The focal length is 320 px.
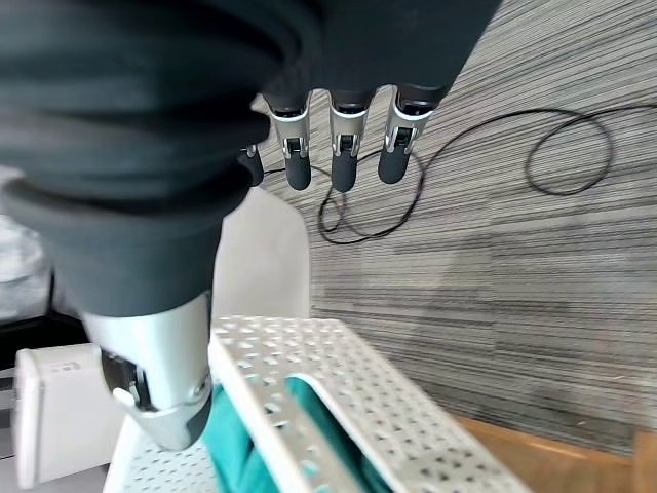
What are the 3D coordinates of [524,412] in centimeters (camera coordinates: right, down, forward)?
(35.1, 24.9, 54.1)

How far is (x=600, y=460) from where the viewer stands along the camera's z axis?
0.39 meters

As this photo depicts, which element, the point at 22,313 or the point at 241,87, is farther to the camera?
the point at 22,313

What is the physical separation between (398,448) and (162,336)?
132mm

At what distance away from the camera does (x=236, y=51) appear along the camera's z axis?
0.05 meters

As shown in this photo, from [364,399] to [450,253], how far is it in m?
0.53

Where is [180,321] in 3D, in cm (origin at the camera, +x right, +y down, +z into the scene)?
(-3.2, 1.4, 7.9)

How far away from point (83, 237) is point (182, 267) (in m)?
0.02

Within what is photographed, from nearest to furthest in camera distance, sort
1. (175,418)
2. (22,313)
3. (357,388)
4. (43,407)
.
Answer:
(175,418) < (357,388) < (43,407) < (22,313)

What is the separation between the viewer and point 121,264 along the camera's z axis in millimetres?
64

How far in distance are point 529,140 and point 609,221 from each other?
0.18 metres

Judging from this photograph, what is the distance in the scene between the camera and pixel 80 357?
0.60m

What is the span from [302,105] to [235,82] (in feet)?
0.25

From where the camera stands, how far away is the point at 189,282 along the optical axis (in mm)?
75

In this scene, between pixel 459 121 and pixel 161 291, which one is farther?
pixel 459 121

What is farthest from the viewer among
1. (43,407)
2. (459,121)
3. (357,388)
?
(459,121)

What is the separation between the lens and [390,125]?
0.461 ft

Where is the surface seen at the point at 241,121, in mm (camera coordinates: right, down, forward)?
(-13, -26, 60)

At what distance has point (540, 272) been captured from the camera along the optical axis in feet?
1.77

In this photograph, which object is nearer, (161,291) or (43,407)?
(161,291)

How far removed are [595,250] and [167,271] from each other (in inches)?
24.65

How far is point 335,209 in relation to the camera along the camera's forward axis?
2.884 ft

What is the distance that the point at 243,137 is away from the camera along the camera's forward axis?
0.208 ft
